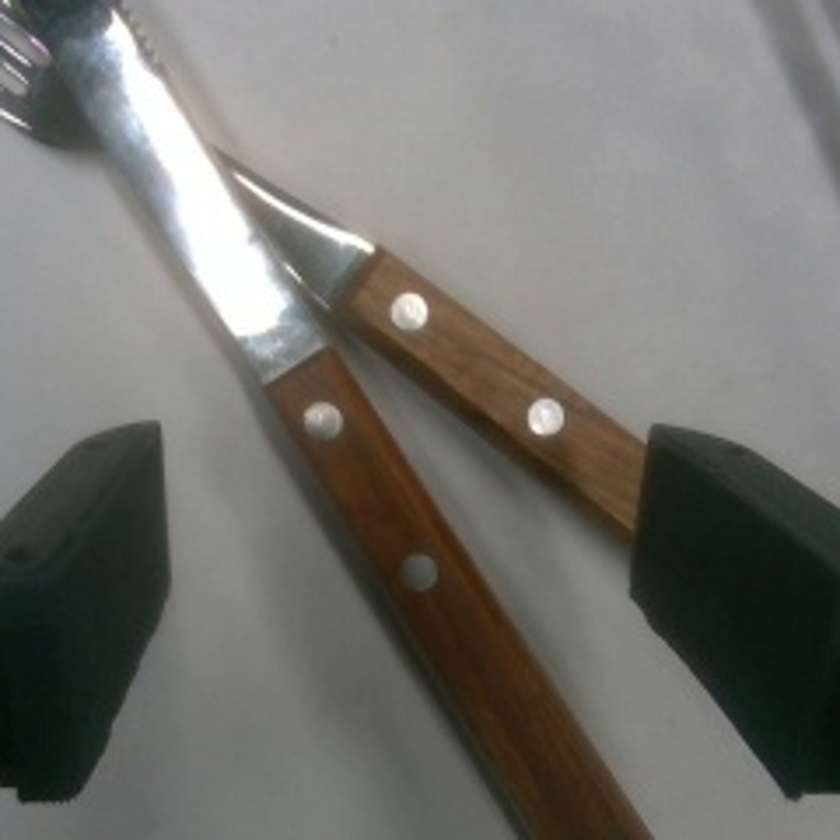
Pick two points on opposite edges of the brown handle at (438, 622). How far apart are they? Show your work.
Real size: about 1.4 cm
Edge pixels: (411, 641), (487, 591)
Size in the image = sqrt((487 - 411)^2 + (641 - 591)^2) = 91 px
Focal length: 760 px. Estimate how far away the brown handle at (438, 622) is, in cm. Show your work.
Depth = focal length * real size / size in the image = 760 * 1.4 / 91 = 11.7 cm
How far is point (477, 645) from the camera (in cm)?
11.7
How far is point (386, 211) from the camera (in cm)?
13.2
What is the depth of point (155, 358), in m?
0.129
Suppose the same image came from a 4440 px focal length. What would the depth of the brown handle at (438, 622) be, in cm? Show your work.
Depth = focal length * real size / size in the image = 4440 * 1.4 / 91 = 68.3 cm
